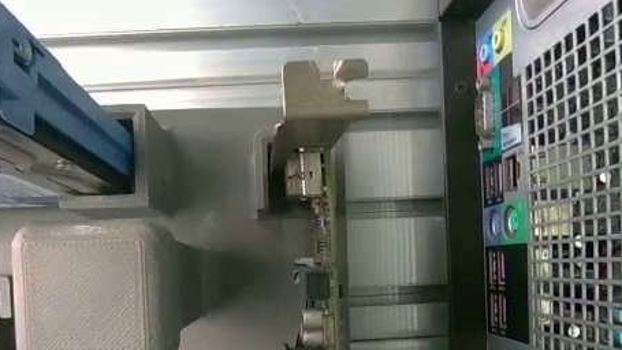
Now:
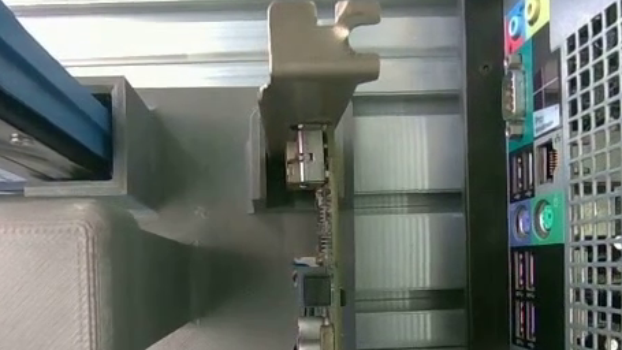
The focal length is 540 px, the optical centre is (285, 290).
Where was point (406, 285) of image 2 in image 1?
[395, 281]
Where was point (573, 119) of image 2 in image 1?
[531, 136]
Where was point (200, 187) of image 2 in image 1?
[209, 197]
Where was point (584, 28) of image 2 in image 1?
[538, 60]
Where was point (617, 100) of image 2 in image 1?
[564, 122]
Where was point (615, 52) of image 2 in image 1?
[562, 81]
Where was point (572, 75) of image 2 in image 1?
[530, 99]
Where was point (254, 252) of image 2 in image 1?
[258, 254]
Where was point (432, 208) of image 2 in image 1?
[416, 213]
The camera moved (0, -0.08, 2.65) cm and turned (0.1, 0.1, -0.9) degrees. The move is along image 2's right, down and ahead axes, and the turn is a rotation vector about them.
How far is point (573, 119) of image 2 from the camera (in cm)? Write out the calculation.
In image 1: (531, 136)
Lens distortion: small
Corrected for the turn = (531, 136) rotated by (-0.1, -0.1, 0.9) degrees = (532, 141)
Shift in x = 532 - 573 = -41 px
Pixels from centre = 532 - 285 = 247 px
Depth = (focal length * move right - pixels from centre * move ahead) / shift = (540 * 0 - 247 * 2.65) / (-41) = (0 - 654.55) / (-41) = -654.55 / (-41) = 16.0 cm
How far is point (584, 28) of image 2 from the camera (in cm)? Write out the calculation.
In image 1: (538, 60)
Lens distortion: small
Corrected for the turn = (538, 60) rotated by (-0.1, -0.1, 0.9) degrees = (540, 65)
Shift in x = 540 - 584 = -44 px
Pixels from centre = 540 - 285 = 255 px
Depth = (focal length * move right - pixels from centre * move ahead) / shift = (540 * 0 - 255 * 2.65) / (-44) = (0 - 675.75) / (-44) = -675.75 / (-44) = 15.4 cm
